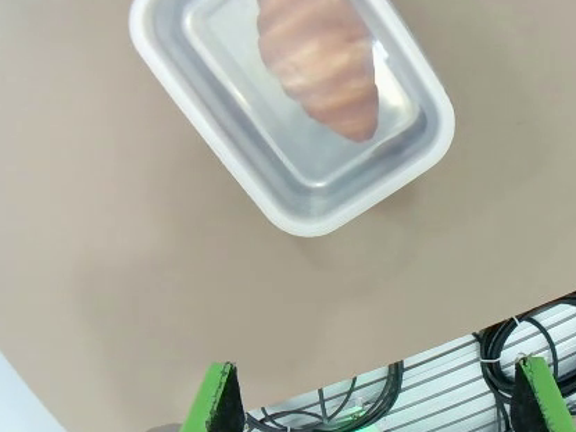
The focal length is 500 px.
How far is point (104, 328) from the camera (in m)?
0.418
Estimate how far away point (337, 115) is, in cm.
31.3
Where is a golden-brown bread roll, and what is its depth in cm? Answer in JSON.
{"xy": [315, 45], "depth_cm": 29.1}
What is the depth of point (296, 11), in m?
0.284
